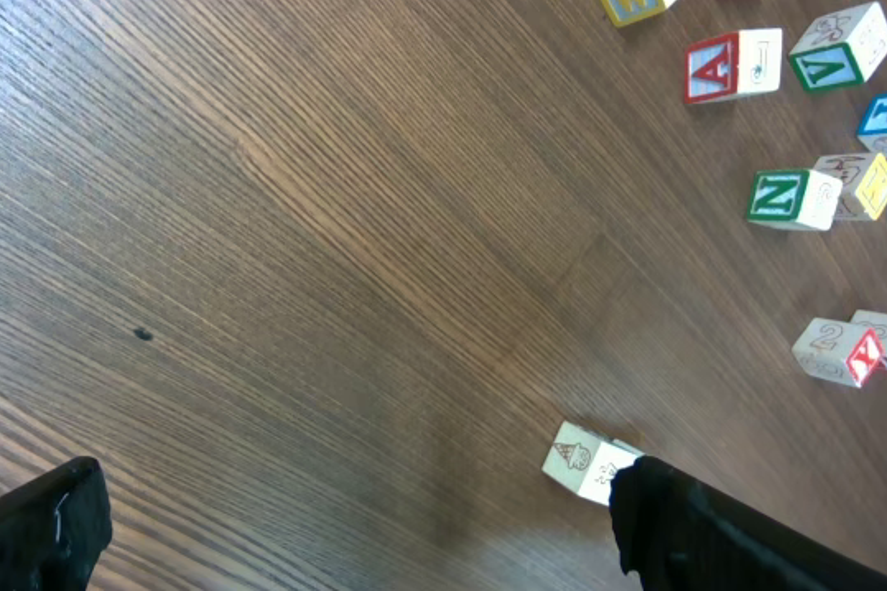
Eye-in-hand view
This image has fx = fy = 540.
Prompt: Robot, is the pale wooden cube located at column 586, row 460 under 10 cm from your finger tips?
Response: nope

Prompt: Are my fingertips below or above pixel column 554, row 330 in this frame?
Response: below

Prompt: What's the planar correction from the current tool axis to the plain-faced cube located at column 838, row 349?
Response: right: 29.7 cm, down: 10.5 cm

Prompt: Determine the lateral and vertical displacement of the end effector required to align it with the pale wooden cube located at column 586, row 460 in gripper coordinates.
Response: right: 11.0 cm, down: 12.0 cm

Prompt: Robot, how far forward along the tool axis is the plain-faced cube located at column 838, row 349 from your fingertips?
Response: about 21.5 cm

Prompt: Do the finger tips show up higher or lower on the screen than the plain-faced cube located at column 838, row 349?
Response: lower

